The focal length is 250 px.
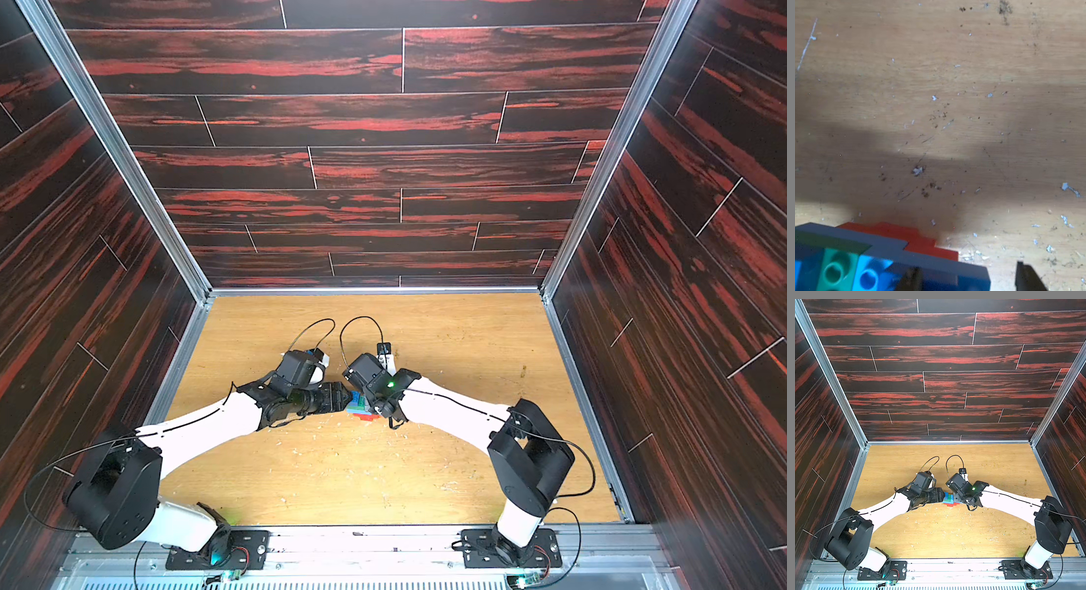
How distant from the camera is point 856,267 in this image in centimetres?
11.4

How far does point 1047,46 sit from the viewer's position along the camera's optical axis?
0.20 metres

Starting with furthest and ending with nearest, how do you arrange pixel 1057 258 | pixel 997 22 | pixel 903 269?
pixel 997 22 → pixel 1057 258 → pixel 903 269

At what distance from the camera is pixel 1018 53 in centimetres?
19.9

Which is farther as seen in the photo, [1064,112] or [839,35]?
[839,35]

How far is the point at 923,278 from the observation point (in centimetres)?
9.8

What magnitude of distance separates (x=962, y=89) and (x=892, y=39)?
0.07 m

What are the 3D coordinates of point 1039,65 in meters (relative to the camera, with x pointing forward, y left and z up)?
(0.197, -0.082, 0.061)

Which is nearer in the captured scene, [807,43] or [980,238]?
[980,238]

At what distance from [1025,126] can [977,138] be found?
0.04m

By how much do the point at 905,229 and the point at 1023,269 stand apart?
108 mm

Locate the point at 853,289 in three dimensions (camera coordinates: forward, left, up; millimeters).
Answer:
(113, 37, -58)

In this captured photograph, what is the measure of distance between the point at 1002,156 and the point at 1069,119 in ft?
0.20

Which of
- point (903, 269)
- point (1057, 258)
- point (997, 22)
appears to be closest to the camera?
point (903, 269)

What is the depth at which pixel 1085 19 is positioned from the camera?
0.20 metres

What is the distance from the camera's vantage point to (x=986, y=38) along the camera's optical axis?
0.664ft

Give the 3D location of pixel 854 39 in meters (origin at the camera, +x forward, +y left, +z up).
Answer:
(0.210, 0.069, 0.081)

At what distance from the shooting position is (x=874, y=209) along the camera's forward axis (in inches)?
7.58

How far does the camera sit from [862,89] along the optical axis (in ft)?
0.67

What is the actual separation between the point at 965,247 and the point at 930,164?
63mm

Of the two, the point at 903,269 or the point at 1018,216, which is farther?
the point at 1018,216

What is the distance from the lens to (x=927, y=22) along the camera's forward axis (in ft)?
0.68

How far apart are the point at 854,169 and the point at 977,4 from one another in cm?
16.1
